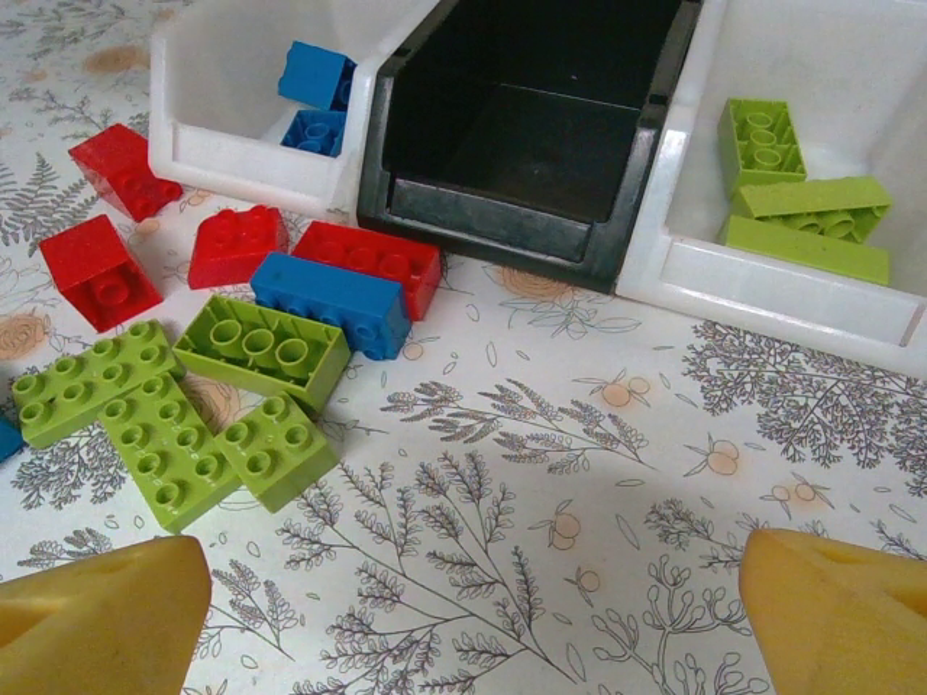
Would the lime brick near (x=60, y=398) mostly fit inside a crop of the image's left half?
yes
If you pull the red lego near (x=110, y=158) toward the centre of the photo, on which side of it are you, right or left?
right
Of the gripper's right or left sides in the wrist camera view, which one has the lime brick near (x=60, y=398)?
left
